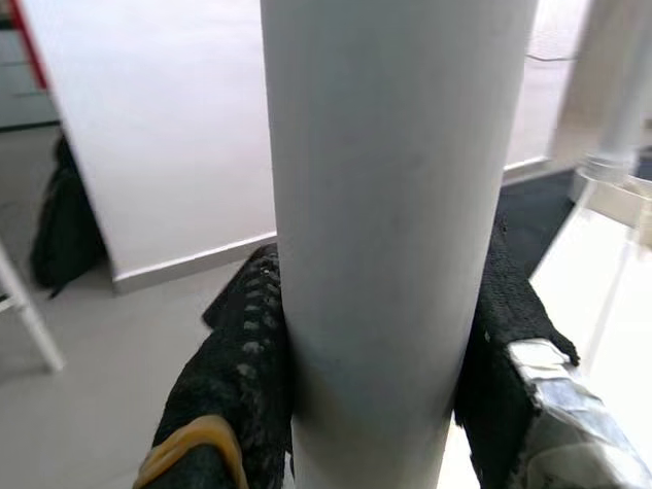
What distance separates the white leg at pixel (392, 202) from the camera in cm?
5.2 cm

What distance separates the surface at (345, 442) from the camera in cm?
7.2 cm

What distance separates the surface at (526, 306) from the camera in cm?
6.4 cm

